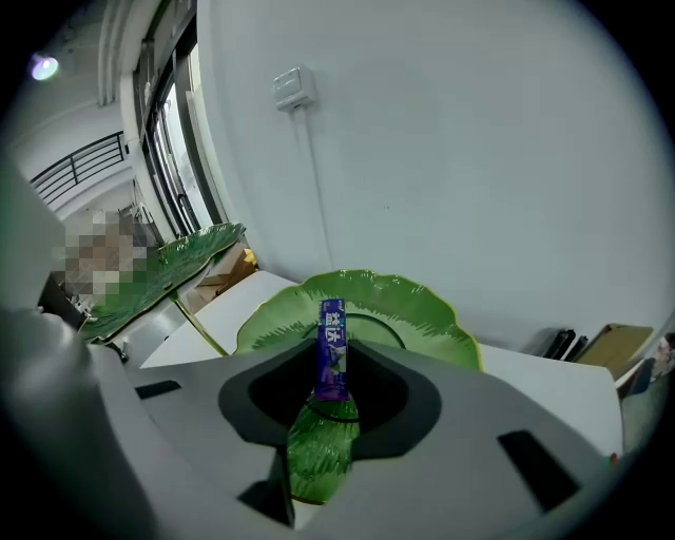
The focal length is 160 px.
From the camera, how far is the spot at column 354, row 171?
About 0.311 meters.
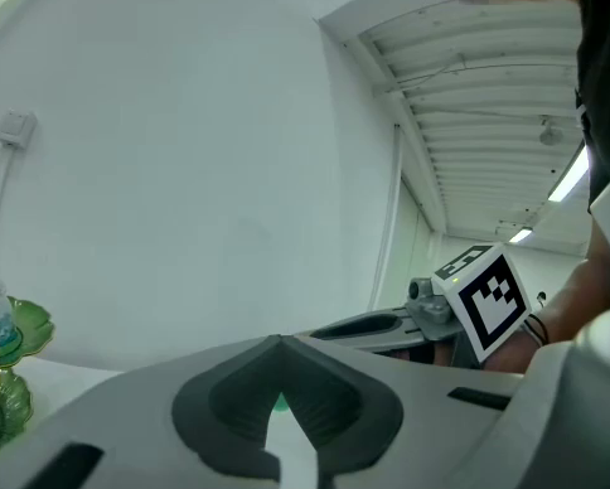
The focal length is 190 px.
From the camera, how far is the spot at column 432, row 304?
About 0.149 meters.
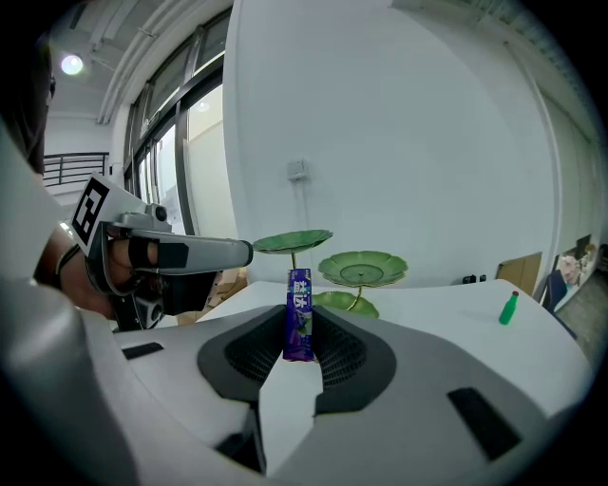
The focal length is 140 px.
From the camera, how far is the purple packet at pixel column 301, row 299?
About 0.106 meters.
